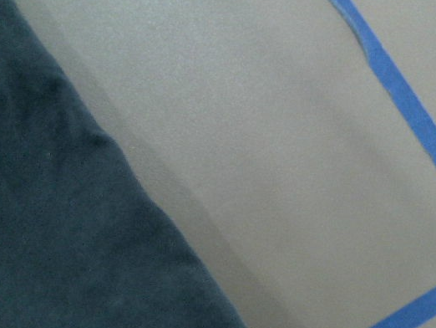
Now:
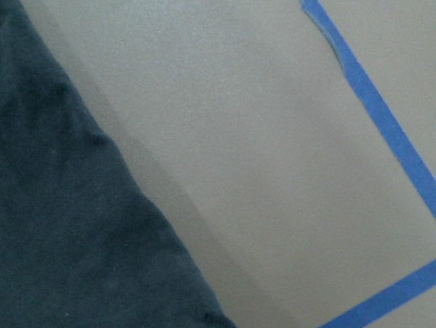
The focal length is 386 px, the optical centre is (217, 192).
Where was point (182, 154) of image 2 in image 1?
[191, 154]
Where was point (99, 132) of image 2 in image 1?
[99, 131]
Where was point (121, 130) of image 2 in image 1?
[123, 129]
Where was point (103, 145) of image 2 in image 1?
[104, 145]
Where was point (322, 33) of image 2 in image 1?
[343, 17]
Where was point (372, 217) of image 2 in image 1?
[402, 219]
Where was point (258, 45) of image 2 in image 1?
[272, 31]
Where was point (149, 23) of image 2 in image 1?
[151, 8]
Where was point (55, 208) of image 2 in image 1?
[52, 217]
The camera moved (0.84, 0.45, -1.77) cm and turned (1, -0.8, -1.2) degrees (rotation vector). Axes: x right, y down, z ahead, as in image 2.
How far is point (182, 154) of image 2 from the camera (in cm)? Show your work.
Same point in image 1: (191, 154)
Lens distortion: small
Corrected for the turn = (191, 154) rotated by (-1, 0.8, 1.2) degrees = (197, 160)
Parallax in x = 197 - 182 = 15 px
Pixels from centre = 197 - 217 = -20 px
Depth = (focal length · move right - pixels from centre · move ahead) / parallax = (386 · 0.84 - (-20) · (-1.77)) / 15 = (324.24 - 35.4) / 15 = 288.84 / 15 = 19.3 cm
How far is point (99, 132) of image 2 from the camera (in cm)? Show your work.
Same point in image 1: (99, 131)
Lens distortion: small
Corrected for the turn = (99, 131) rotated by (-1, 0.8, 1.2) degrees = (106, 136)
Parallax in x = 106 - 99 = 7 px, too small to triangulate
Depth by eye ≈ 18.6 cm
